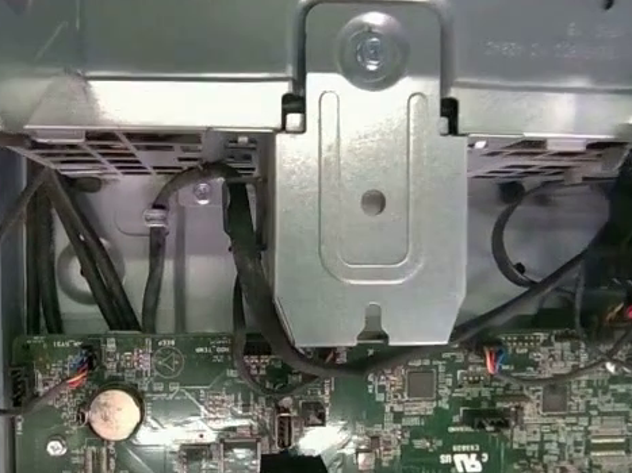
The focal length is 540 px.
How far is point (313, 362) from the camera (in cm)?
16.6
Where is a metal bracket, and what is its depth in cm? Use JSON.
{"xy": [367, 189], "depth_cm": 13.3}
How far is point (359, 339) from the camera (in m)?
0.137
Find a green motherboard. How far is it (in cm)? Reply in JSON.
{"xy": [428, 437], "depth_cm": 22.5}
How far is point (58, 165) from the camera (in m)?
0.188
